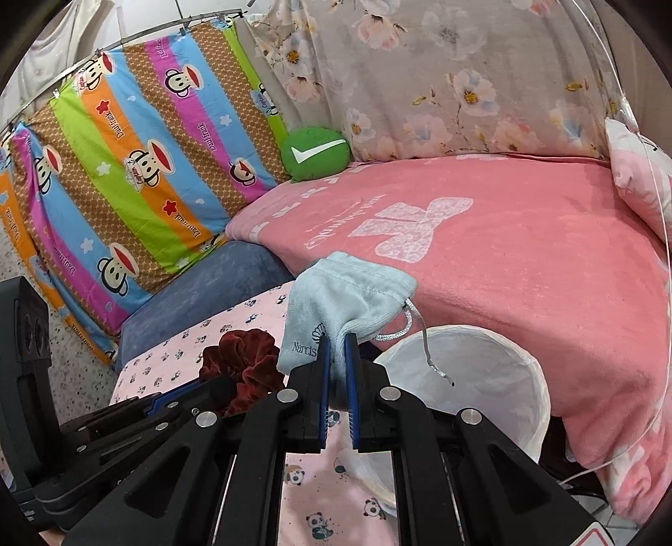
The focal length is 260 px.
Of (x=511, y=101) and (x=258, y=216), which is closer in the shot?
(x=511, y=101)

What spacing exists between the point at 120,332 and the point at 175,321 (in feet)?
1.59

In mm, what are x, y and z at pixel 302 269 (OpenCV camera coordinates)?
(-98, -36, 717)

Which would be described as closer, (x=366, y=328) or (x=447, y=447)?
(x=447, y=447)

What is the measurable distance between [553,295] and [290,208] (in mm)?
869

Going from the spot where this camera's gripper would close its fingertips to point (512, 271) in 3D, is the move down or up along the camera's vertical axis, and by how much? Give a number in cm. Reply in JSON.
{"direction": "up", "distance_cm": 5.3}

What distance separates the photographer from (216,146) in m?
0.96

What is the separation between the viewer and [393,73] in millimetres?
712

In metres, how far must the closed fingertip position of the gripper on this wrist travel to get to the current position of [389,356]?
0.22

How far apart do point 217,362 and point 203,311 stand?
0.71 meters

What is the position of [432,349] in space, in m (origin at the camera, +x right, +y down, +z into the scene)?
(0.137, 0.096, 0.351)

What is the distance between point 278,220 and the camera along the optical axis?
2.873 feet

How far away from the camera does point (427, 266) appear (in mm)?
410

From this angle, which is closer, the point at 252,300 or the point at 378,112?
the point at 252,300

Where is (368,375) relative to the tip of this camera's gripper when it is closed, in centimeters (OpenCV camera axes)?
(1.0, -0.3, -3.9)

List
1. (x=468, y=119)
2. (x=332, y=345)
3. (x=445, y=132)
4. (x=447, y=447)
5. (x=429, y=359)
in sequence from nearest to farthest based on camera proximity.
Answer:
1. (x=447, y=447)
2. (x=332, y=345)
3. (x=429, y=359)
4. (x=468, y=119)
5. (x=445, y=132)

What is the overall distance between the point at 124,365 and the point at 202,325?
0.40 meters

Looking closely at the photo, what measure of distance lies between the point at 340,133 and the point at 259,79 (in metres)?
0.53

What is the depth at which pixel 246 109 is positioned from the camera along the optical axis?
1002mm

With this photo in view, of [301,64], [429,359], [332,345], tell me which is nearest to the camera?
[332,345]

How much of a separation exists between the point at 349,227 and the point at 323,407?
577 millimetres

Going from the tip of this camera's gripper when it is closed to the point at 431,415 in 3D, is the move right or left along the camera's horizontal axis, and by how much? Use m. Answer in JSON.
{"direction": "right", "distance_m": 0.026}

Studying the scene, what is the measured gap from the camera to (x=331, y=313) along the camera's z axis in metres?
0.12

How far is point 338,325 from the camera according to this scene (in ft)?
0.40

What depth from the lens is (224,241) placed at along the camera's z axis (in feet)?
3.80

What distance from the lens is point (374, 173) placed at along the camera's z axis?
3.136 feet

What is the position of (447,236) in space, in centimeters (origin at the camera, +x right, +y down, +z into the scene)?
(20.6, -8.6, 45.3)
